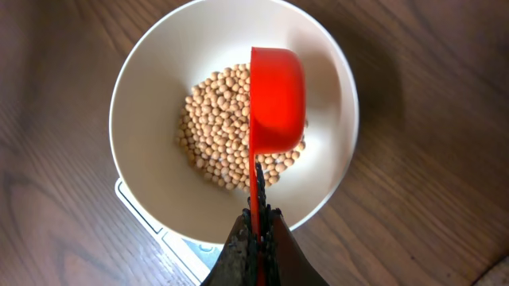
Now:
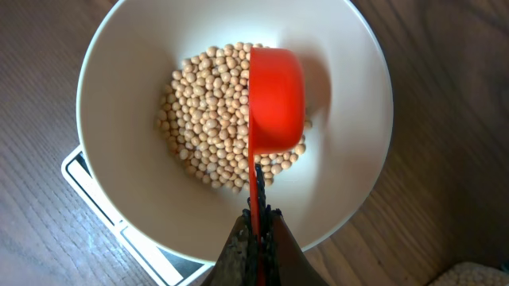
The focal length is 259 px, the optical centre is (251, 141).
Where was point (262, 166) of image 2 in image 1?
[266, 165]
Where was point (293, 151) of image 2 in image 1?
[294, 149]
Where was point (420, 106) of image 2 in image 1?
[428, 91]
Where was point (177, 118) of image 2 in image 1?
[193, 134]
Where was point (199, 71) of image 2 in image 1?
[206, 93]
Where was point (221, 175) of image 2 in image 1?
[233, 177]
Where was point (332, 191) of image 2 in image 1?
[322, 177]
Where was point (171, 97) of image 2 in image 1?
[186, 118]
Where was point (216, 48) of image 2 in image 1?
[217, 73]
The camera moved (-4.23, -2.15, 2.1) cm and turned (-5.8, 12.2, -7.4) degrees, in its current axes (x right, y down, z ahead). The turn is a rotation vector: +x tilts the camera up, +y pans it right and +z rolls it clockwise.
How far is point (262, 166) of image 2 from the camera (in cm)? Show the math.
Same point in image 1: (266, 165)
Lens distortion: small
Without the rotation = (266, 165) rotated by (5.8, -12.2, 7.4) degrees = (209, 137)
Disparity in x = 209 - 262 = -53 px
Pixels from centre = 209 - 251 = -42 px
Depth = (focal length · move right - pixels from centre · move ahead) / disparity = (259 · (-4.23) - (-42) · 2.1) / (-53) = (-1095.57 - (-88.2)) / (-53) = -1007.37 / (-53) = 19.0 cm
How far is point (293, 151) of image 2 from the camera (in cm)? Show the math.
Same point in image 1: (294, 149)
Lens distortion: small
Without the rotation = (294, 149) rotated by (5.8, -12.2, 7.4) degrees = (239, 125)
Disparity in x = 239 - 293 = -54 px
Pixels from centre = 239 - 251 = -12 px
Depth = (focal length · move right - pixels from centre · move ahead) / disparity = (259 · (-4.23) - (-12) · 2.1) / (-54) = (-1095.57 - (-25.2)) / (-54) = -1070.37 / (-54) = 19.8 cm
